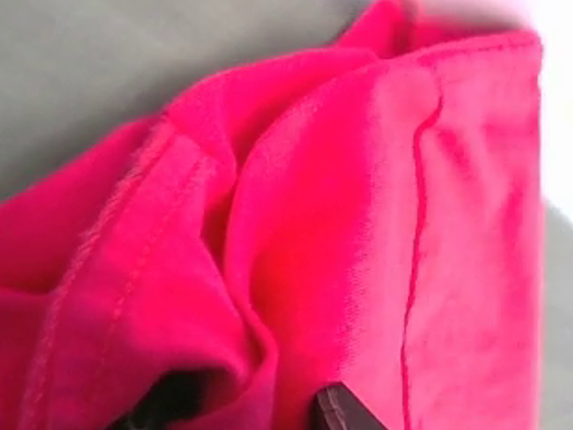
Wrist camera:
| the spot at pixel (117, 375)-to-spot at pixel (570, 32) depth gap | 11 centimeters |
| the spot at pixel (551, 175) vs the spot at pixel (115, 310) depth delta | 19 centimeters |
| measured depth of the spot at pixel (310, 169) | 15 centimeters |
| distance camera to the spot at pixel (427, 0) | 21 centimeters |
| the spot at pixel (544, 299) distance from lens | 30 centimeters |
